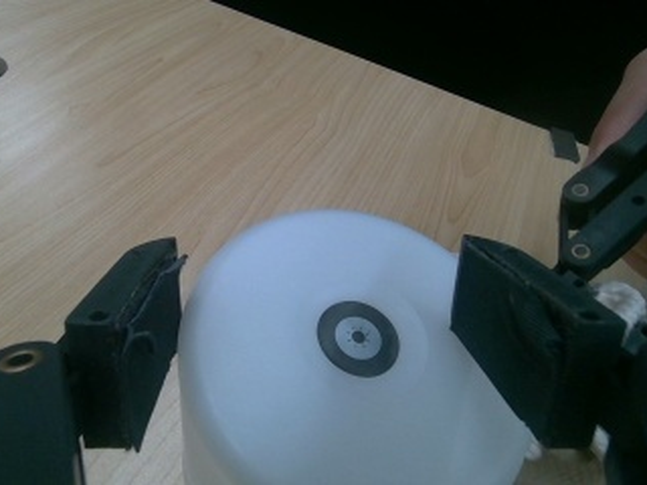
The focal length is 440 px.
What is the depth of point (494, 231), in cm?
30.8
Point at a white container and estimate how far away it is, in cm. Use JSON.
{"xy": [371, 407], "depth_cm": 7.8}
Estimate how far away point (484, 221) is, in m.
0.31
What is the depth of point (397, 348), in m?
0.09
